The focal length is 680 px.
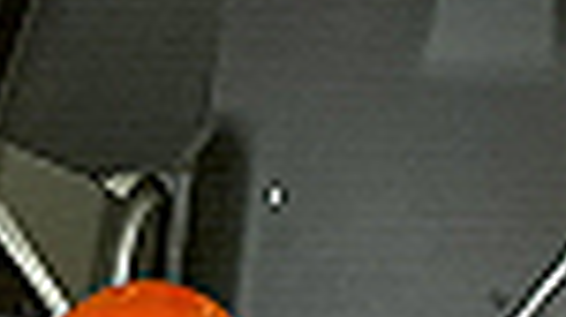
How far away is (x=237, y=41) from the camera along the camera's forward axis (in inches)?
18.62

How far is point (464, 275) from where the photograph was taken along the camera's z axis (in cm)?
40.4

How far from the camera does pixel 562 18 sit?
44.7 centimetres

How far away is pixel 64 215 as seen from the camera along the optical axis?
12.35 inches

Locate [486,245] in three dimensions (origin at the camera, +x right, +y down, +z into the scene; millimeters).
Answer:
(114, 50, 409)

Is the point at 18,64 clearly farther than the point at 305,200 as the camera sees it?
Yes

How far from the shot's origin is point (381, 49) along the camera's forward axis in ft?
1.50

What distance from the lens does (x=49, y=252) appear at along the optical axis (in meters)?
0.30

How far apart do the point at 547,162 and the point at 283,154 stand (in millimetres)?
152

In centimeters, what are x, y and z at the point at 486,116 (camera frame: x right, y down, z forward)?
(12.0, -2.4, 43.5)

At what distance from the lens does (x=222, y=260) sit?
0.42m

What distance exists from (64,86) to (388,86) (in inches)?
9.94

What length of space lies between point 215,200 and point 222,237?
0.084ft

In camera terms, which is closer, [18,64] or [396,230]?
[396,230]

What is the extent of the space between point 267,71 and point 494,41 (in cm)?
14.0

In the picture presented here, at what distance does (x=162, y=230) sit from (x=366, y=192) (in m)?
0.13

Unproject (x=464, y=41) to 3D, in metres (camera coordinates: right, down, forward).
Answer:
(0.110, -0.072, 0.452)

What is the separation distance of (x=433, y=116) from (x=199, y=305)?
0.967ft

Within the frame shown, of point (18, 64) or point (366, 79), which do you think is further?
point (18, 64)

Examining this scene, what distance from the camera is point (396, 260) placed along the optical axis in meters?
0.41

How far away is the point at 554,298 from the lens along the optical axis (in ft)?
1.30
